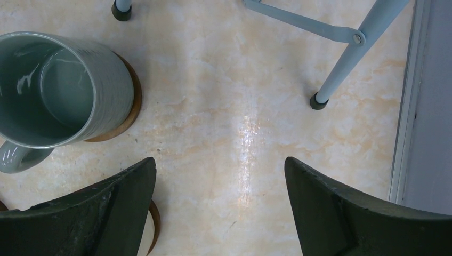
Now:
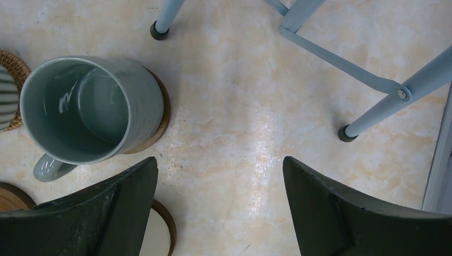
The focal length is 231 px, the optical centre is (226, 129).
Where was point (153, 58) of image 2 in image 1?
[119, 41]
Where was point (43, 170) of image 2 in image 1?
[5, 160]
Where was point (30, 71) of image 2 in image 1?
out of view
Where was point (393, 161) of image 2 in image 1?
[364, 125]
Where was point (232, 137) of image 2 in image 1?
[207, 115]
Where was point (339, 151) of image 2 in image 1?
[313, 119]
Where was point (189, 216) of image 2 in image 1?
[171, 200]
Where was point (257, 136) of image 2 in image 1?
[232, 112]
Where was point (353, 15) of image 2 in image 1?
out of view
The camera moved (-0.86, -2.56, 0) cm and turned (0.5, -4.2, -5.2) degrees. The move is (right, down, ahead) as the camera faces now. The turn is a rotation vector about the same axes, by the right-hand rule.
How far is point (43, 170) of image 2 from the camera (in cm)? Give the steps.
In image 1: (5, 160)
Lens distortion: small
Without the rotation = (5, 160) rotated by (-0.5, 4.2, 5.2) degrees = (33, 142)
Disparity in y = 142 - 170 = -28 px
Pixels from centre = 142 - 129 = 13 px
Depth = (focal length * move down - pixels from centre * move ahead) / disparity = (231 * (-2.56) - 13 * 0) / (-28) = (-591.36 - 0) / (-28) = -591.36 / (-28) = 21.1 cm
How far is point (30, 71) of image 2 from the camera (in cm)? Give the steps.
In image 1: out of view, so can't triangulate
Estimated depth: about 27.3 cm
